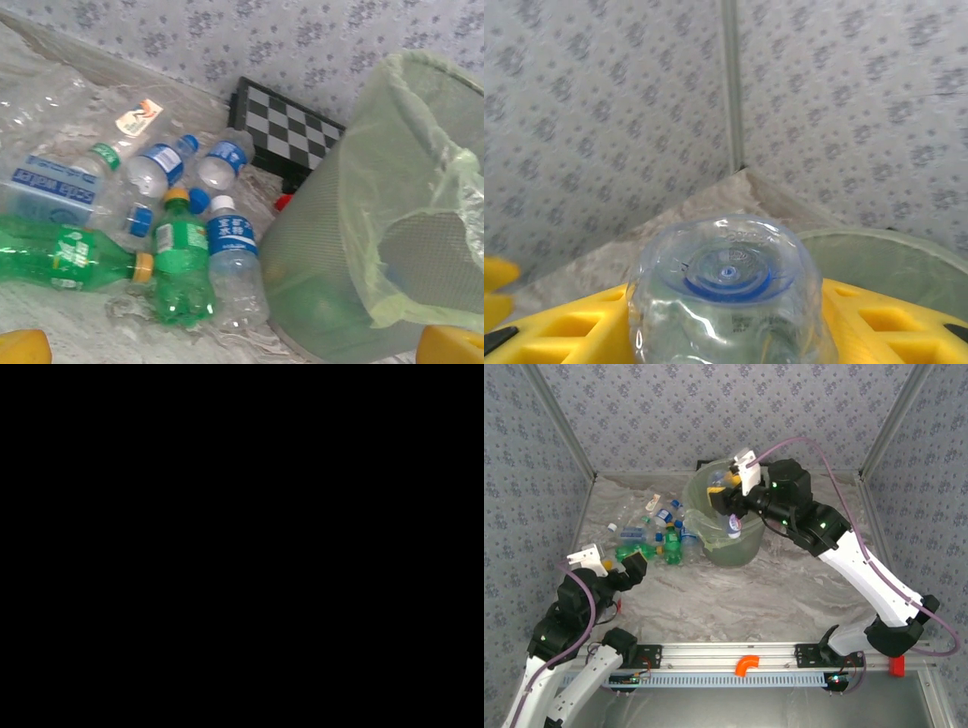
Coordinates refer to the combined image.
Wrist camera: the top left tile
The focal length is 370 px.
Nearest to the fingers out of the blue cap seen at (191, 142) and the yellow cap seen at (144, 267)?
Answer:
the yellow cap
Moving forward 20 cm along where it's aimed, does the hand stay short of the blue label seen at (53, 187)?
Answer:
yep
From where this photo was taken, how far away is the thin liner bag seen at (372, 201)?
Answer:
roughly 27.1 cm
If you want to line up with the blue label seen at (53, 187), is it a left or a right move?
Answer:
left
